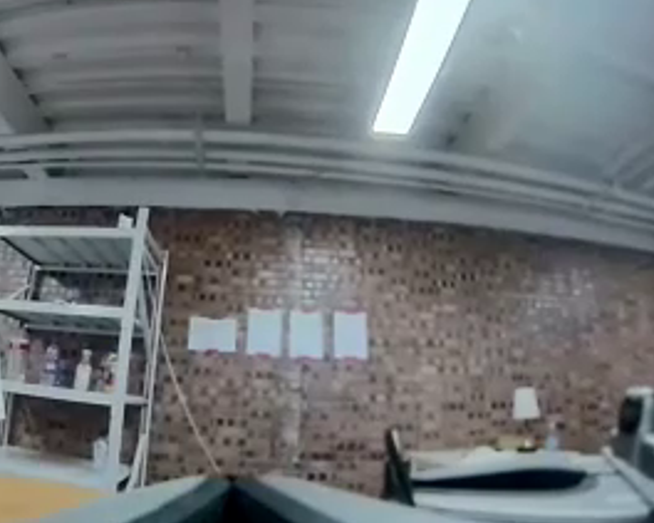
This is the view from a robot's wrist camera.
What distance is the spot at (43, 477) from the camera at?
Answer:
1.06 metres
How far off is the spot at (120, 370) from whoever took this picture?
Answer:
1.35 metres
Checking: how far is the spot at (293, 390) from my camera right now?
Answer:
1.99 metres
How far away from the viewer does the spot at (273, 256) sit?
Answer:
2.25 metres
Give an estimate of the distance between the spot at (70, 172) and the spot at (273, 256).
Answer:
1.53 metres
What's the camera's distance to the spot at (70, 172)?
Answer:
2.11 metres
